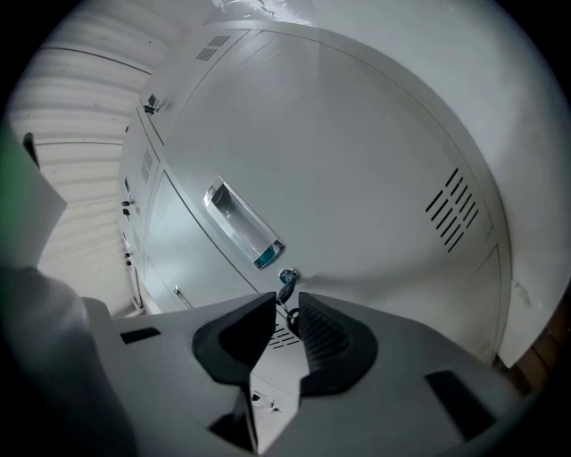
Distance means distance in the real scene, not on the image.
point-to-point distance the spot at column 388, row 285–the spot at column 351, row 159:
13.5 centimeters
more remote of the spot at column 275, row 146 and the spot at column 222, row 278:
the spot at column 222, row 278
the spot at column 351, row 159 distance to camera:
10.6 centimeters
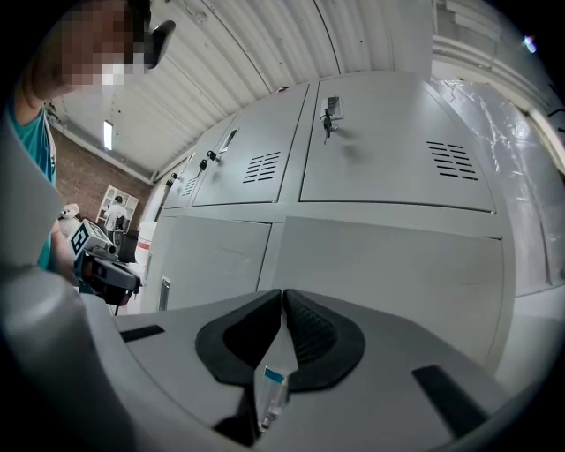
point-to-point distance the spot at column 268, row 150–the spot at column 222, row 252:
20.0 centimeters
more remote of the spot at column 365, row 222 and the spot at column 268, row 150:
the spot at column 268, row 150
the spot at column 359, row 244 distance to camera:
12.0 centimeters
